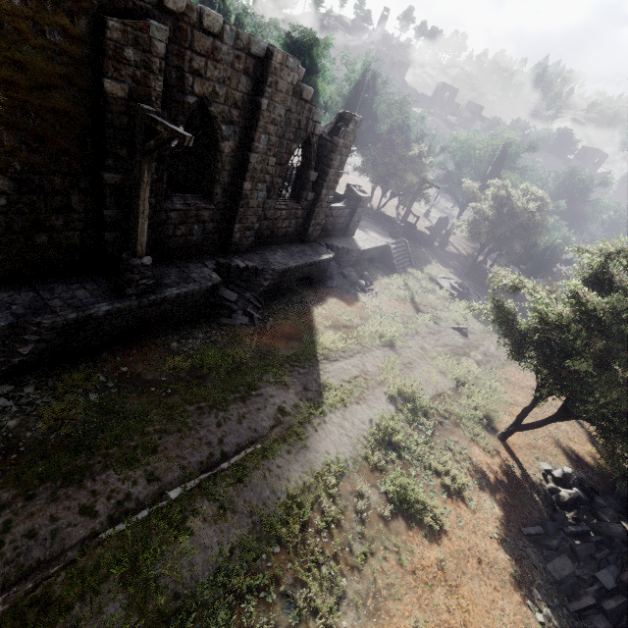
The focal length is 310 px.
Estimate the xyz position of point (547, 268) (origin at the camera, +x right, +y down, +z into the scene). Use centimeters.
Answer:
(2097, -411, 2825)

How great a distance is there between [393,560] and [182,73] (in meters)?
12.9

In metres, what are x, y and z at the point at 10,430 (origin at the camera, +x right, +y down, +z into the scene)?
(-6.10, 2.33, 6.30)

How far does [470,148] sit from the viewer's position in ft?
121

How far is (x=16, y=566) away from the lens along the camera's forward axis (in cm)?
482

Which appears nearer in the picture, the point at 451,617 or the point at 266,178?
the point at 451,617

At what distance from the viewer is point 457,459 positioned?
10.3 metres

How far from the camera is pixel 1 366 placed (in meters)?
6.97

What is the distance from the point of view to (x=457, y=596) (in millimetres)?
6906

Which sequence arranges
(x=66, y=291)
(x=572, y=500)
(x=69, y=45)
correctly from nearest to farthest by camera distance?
(x=69, y=45) < (x=66, y=291) < (x=572, y=500)

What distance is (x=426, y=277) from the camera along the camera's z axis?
2488cm

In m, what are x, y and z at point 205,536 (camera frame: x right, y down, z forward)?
(-2.08, 4.26, 6.02)

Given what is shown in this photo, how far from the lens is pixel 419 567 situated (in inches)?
278

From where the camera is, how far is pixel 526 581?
779cm

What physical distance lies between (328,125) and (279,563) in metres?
17.0

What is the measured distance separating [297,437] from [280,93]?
1088 centimetres

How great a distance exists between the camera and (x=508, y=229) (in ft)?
86.7

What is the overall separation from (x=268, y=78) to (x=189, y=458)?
36.3 feet

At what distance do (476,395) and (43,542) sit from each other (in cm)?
1448

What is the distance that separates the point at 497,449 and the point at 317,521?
8.05 meters

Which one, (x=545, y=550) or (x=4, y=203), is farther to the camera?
(x=545, y=550)

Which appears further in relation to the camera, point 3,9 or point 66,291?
point 66,291

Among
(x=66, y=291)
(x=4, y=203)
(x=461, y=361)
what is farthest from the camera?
(x=461, y=361)
